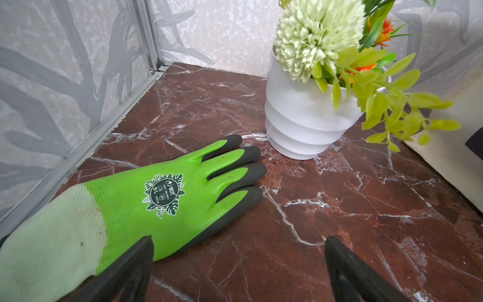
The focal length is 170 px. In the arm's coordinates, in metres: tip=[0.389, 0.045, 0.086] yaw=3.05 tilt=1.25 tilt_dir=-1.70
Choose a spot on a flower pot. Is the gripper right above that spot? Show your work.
Flower pot: at (304, 124)
Going straight down, the gripper lands at: (230, 275)
Offset right in the image ≈ 0.071 m
Offset up in the image ≈ 0.118 m
Image right, in the arm's axes = (cos(yaw), sin(yaw)) = (cos(3.05), sin(3.05)) = (-0.996, 0.091)
Image up, in the arm's axes = (-sin(yaw), cos(yaw)) = (-0.091, -0.996)
Move = offset right × image right + offset up × image up = 0.071 × (-0.996, 0.091) + 0.118 × (-0.091, -0.996) = (-0.081, -0.111) m
Goal = tip + move = (0.389, 0.045) + (-0.081, -0.111) = (0.308, -0.066) m
Distance to move = √((-0.081)² + (-0.111)²) = 0.137 m
Lined up (within 0.02 m)? 0.137 ≥ 0.02, so no
